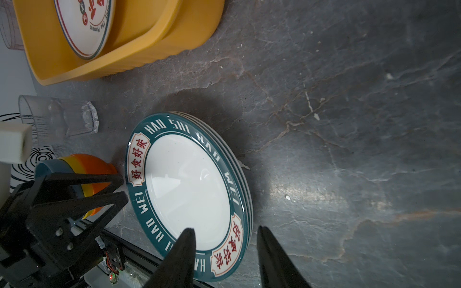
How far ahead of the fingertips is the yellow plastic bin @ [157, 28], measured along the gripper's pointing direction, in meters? It's 0.07 meters.
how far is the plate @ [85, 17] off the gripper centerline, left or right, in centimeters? Should be 22 centimeters to the left.
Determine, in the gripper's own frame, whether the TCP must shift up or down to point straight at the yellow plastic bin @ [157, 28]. Move up.
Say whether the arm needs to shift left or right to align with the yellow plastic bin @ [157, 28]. I'm going with left.
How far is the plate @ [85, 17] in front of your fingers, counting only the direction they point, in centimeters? Approx. 26 centimeters.
